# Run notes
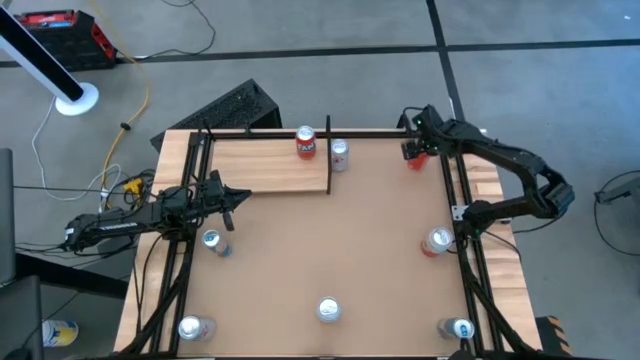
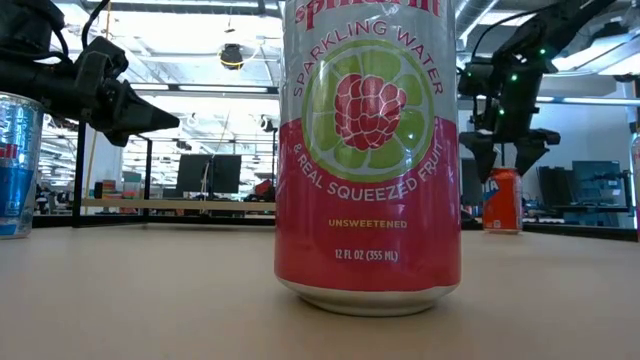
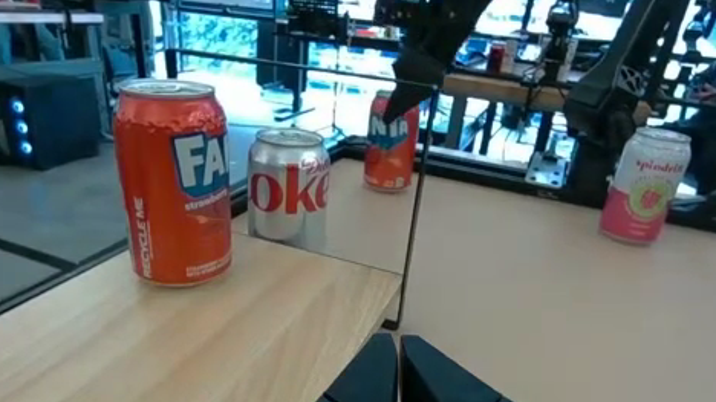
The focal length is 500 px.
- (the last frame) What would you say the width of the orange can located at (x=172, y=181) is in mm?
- Close to 63 millimeters.
